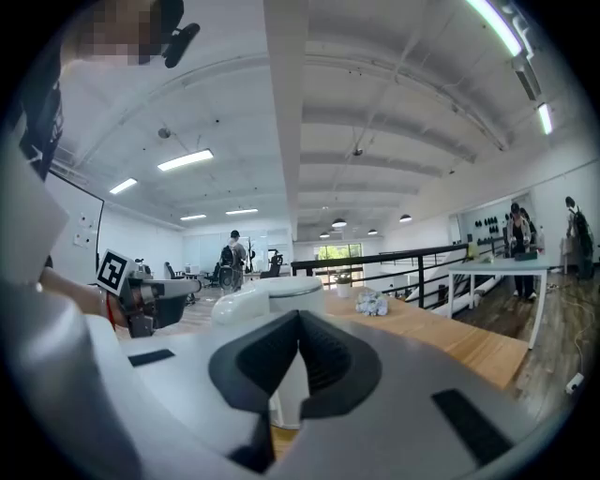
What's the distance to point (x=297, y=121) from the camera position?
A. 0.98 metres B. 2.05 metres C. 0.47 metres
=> A. 0.98 metres
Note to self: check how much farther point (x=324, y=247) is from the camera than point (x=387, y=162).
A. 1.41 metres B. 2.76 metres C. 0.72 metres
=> B. 2.76 metres
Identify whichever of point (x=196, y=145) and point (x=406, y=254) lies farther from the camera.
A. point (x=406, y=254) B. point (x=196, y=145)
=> B. point (x=196, y=145)
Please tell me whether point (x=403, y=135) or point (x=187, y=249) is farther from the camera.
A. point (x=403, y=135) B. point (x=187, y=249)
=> B. point (x=187, y=249)
